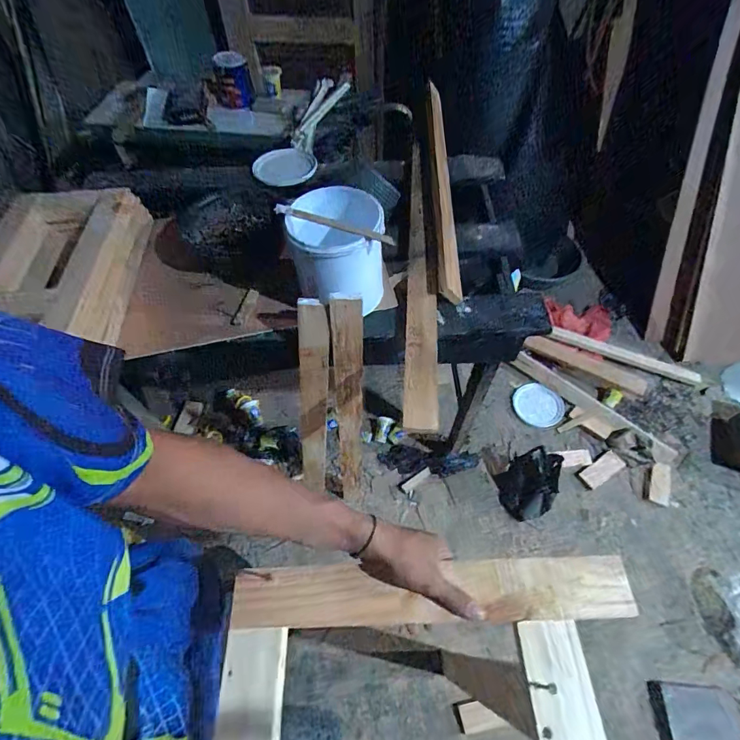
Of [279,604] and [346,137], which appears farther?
[346,137]

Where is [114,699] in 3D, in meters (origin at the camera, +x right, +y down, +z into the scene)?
(-0.178, 0.228, 0.285)

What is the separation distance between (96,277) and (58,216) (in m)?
0.151

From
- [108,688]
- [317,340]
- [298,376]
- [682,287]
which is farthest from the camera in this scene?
[682,287]

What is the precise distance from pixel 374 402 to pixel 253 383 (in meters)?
0.714

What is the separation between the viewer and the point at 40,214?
93.8 centimetres

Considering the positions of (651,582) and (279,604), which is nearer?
(279,604)

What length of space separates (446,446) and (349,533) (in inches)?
44.19

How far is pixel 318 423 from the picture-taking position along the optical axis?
1038 mm

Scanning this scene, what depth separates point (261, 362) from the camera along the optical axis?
89.9 cm

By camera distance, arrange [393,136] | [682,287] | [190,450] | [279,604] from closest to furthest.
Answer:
[190,450] → [279,604] → [393,136] → [682,287]

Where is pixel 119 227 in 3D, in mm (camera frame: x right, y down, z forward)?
(-603, -343, 993)

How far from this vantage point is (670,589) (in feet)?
4.096

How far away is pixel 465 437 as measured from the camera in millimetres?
1359

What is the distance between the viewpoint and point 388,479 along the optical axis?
1486mm

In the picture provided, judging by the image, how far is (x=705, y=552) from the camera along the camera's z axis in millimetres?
1289

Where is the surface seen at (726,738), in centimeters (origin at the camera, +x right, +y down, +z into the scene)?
(93.5, 96.6, 107.9)

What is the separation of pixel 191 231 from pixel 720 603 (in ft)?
5.851

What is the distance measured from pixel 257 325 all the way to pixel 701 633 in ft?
4.904

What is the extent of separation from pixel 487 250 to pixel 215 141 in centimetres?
108.9

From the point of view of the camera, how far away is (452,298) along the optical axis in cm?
86.8

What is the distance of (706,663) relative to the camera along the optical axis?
1143 millimetres

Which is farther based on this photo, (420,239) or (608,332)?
(608,332)
